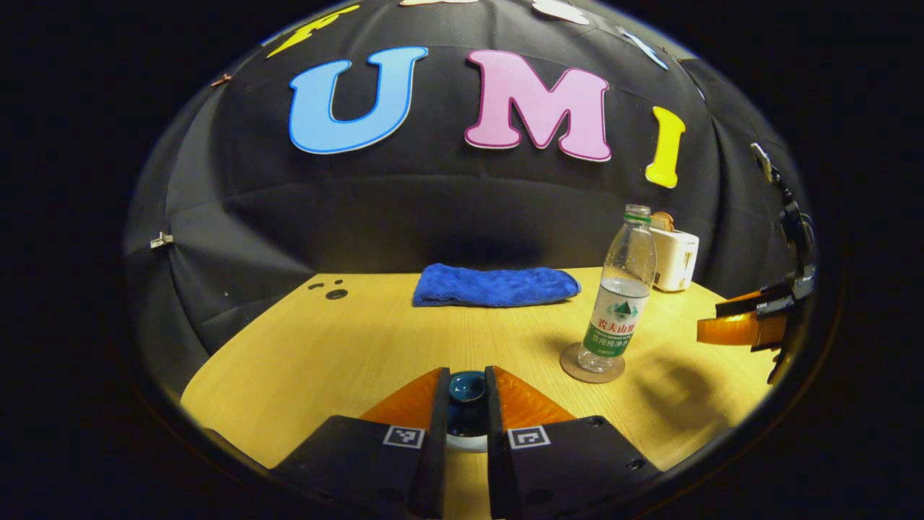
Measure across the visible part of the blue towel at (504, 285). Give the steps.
Actual size: about 33.4 cm
Edge pixels: (417, 285), (580, 286)
Size in pixels = sqrt((580 - 417)^2 + (286 - 285)^2) = 163 px
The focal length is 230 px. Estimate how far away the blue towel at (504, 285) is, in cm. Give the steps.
Depth = focal length * actual size / size in pixels = 230 * 33.4 / 163 = 47.1 cm
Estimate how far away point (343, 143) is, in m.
0.38
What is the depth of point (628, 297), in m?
0.19
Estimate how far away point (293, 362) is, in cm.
23.4
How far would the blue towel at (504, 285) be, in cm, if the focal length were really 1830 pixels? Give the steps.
Depth = focal length * actual size / size in pixels = 1830 * 33.4 / 163 = 375.0 cm
